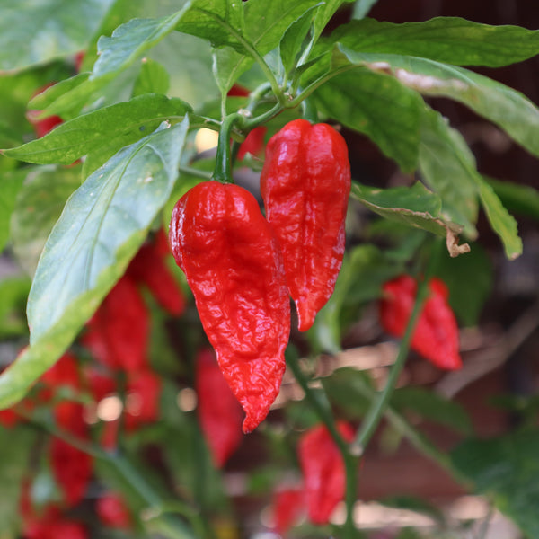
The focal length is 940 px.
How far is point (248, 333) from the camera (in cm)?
24.0
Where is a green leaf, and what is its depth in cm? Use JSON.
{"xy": [102, 129], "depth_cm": 23.1}
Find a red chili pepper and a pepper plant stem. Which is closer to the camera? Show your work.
Red chili pepper: at (236, 289), depth ~ 24.1 cm
Pepper plant stem: at (401, 358), depth ~ 37.4 cm
Compare the depths: 24.1 < 37.4
Answer: red chili pepper
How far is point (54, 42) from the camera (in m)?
0.315
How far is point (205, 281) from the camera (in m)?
0.238
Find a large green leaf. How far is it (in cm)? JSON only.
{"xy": [449, 171], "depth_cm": 31.4}
